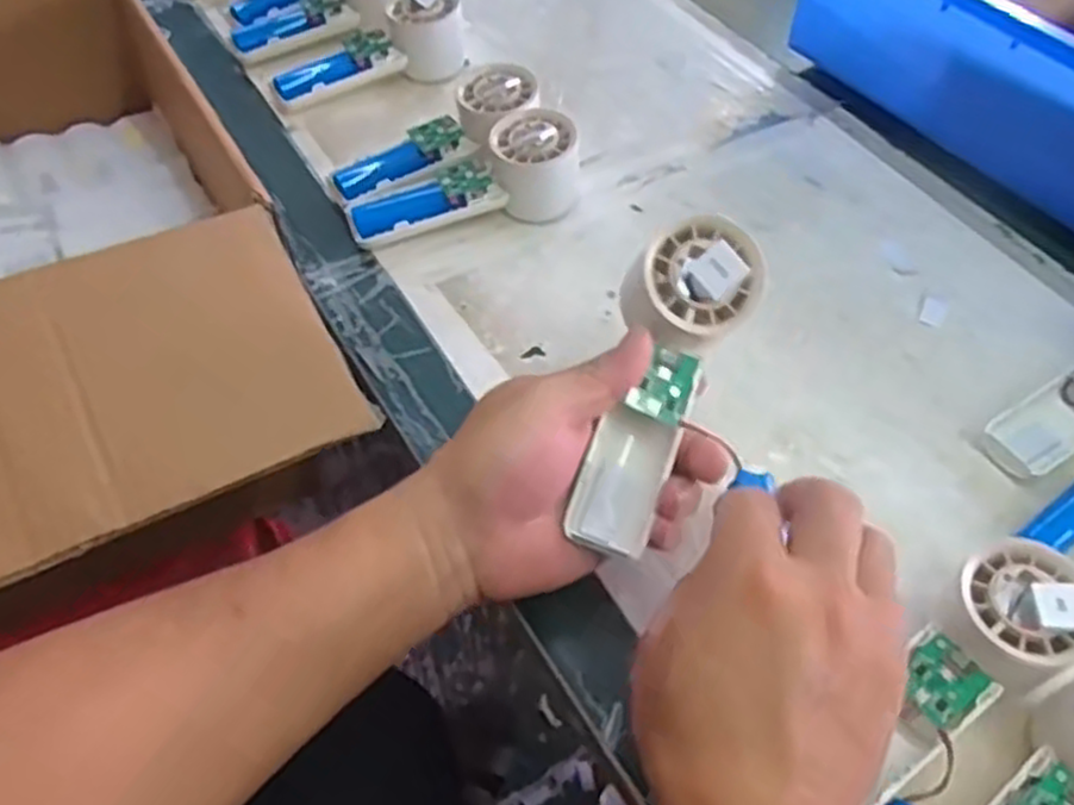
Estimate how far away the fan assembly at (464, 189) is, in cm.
55.8
